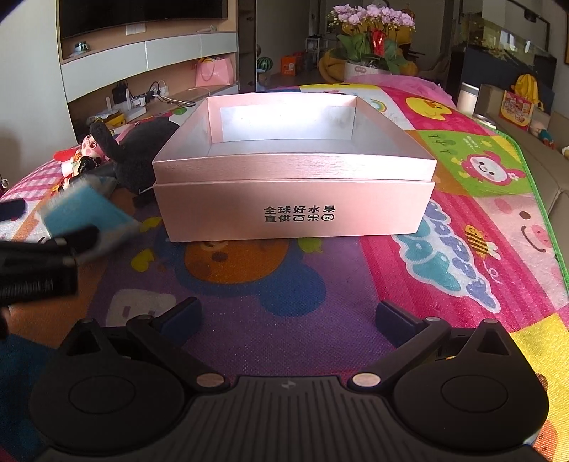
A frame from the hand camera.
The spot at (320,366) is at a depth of 5 in.
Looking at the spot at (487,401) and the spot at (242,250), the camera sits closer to the spot at (487,401).
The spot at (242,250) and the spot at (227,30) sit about 95 in from each other.
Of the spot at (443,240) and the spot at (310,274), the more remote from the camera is the spot at (443,240).
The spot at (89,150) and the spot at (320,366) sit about 13 in from each other.
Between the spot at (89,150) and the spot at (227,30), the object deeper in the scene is the spot at (227,30).
